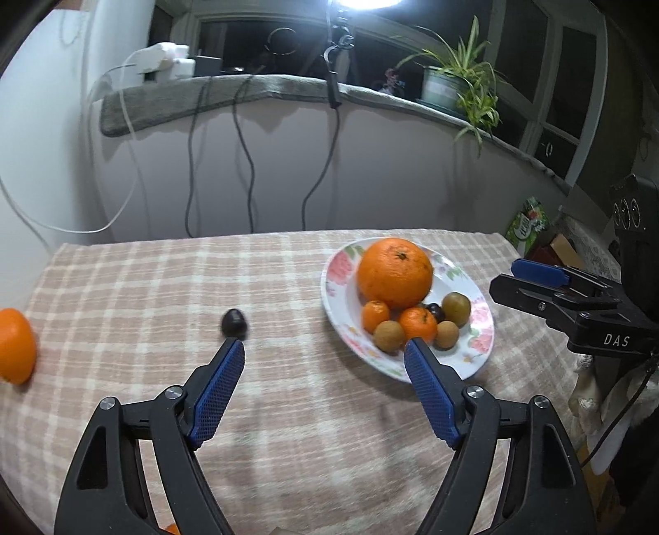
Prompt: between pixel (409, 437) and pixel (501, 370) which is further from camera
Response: pixel (501, 370)

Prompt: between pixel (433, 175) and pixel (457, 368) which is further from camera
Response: pixel (433, 175)

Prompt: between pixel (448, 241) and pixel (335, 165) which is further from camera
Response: pixel (335, 165)

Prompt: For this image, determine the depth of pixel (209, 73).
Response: 302 mm

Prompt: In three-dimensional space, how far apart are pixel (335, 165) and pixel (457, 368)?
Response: 410 mm

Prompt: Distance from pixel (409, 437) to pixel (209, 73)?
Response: 559 mm

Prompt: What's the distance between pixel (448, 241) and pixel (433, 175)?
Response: 234 mm

